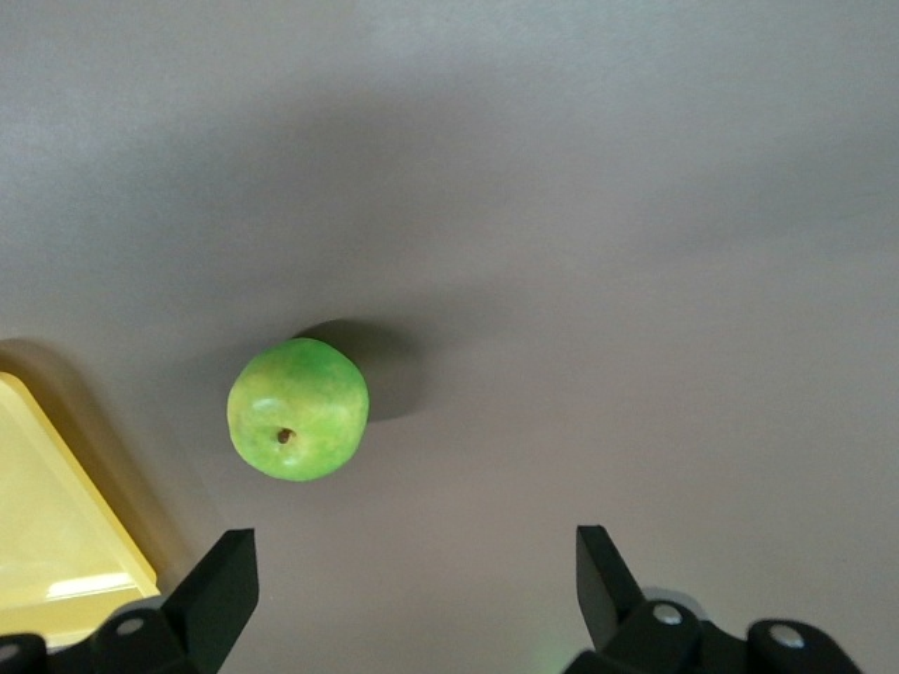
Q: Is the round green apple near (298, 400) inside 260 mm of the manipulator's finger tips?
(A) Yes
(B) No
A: (A)
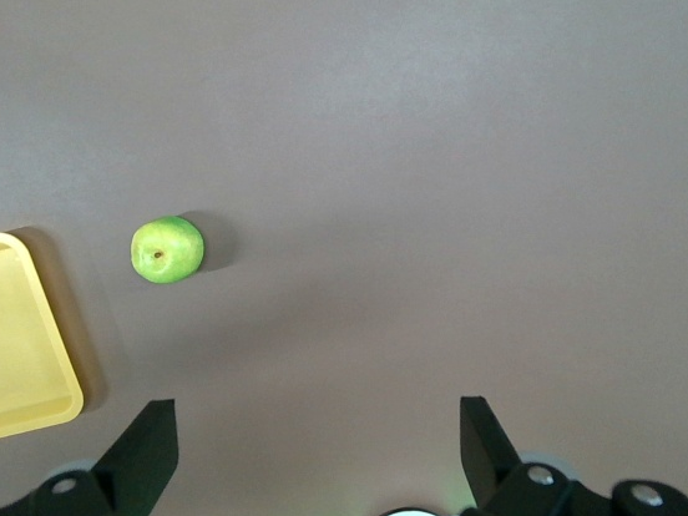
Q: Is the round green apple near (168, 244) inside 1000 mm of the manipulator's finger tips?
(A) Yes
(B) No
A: (A)
